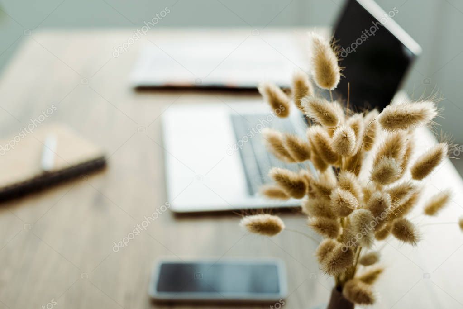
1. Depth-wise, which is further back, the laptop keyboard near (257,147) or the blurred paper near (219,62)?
blurred paper
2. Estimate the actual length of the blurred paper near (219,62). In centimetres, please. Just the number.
29.6
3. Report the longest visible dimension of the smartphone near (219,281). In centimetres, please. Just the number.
14.9
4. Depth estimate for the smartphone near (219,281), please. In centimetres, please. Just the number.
77.9
